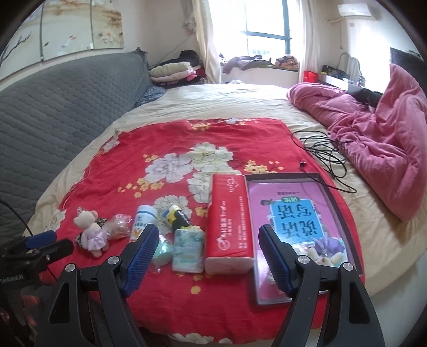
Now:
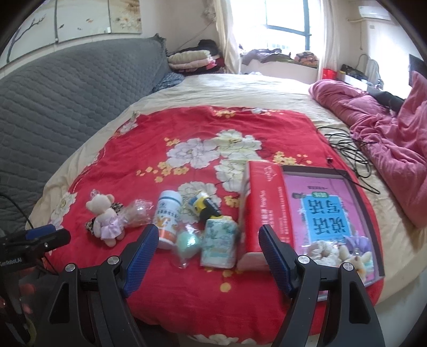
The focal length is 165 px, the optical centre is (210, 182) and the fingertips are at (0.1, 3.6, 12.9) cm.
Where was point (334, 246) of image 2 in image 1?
[303, 249]
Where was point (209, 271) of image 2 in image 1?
[181, 276]
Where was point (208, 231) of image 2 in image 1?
[177, 240]
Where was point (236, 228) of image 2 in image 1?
[203, 236]
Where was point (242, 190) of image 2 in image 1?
[208, 201]
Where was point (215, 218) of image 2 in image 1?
[184, 228]
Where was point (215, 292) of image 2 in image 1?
[186, 294]
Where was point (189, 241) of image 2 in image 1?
[161, 250]
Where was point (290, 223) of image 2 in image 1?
[249, 230]
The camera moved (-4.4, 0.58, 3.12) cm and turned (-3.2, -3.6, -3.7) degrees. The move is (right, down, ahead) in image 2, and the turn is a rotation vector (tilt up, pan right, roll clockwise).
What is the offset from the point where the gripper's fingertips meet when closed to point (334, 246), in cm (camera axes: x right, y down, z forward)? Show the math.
Same point in image 1: (303, 249)
Lens distortion: too large to triangulate
Estimated depth ≈ 22.2 cm
Right of the camera ≈ 22.8 cm
Down from the camera ≈ 11.8 cm
Offset = (right, down, depth) − fingertips = (22.8, 11.8, 22.2) − (0.1, 3.6, 12.9) = (22.7, 8.2, 9.3) cm
Between the fingers? no
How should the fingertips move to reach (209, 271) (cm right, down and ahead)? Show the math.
Same point in image 1: (181, 276)
Lens distortion: too large to triangulate
Estimated depth ≈ 23.9 cm
Right of the camera ≈ -0.1 cm
Down from the camera ≈ 14.4 cm
Offset = (right, down, depth) − fingertips = (-0.1, 14.4, 23.9) − (0.1, 3.6, 12.9) = (-0.2, 10.8, 11.0) cm
Between the fingers? no
